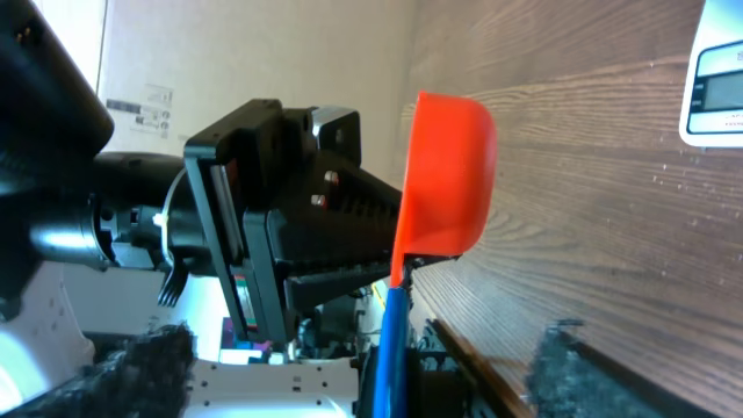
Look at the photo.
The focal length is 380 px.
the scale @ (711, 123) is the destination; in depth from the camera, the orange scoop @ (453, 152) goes farther
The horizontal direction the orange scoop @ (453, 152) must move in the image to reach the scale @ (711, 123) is right.
